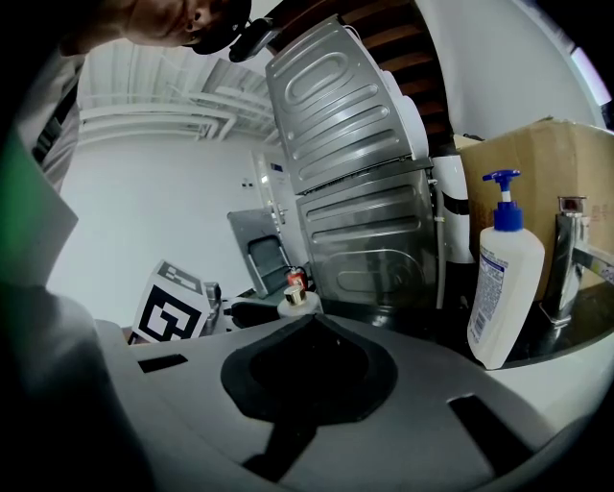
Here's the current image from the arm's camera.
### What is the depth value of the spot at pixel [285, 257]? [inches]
roughly 78.1 inches

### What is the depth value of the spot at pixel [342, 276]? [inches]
roughly 22.6 inches

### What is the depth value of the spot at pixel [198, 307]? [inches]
roughly 4.2 inches

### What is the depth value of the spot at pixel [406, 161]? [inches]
roughly 13.5 inches

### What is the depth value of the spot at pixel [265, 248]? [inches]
roughly 70.2 inches

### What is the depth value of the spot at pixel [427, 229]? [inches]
roughly 14.1 inches

